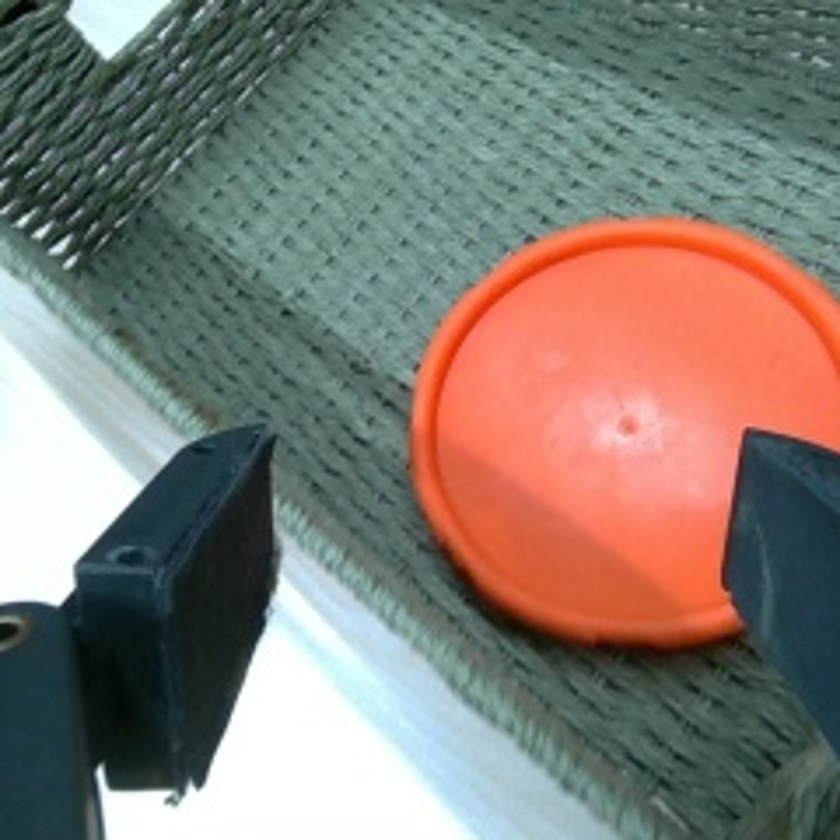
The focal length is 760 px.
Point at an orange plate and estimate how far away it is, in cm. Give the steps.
Position in the image: (645, 341)
Opposite edges: (484, 593), (779, 261)
Apparent span = √((779 - 484)² + (593 - 261)²) = 444 px
Actual span ≈ 14.7 cm
Depth = focal length × actual span / apparent span = 760 × 14.7 / 444 = 25.2 cm
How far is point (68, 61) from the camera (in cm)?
32.8
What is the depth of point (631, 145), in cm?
31.8
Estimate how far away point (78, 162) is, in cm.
35.6
